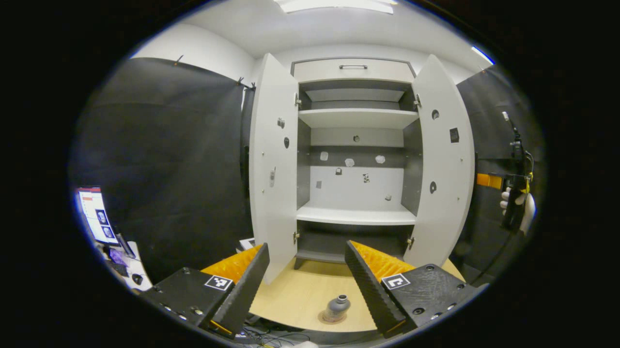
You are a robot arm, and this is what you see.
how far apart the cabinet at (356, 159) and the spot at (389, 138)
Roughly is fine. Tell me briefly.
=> Around 21 centimetres, point to point.
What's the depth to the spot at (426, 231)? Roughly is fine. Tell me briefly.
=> It's roughly 34 centimetres from the lens.
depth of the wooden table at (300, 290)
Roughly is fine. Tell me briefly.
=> About 44 centimetres.
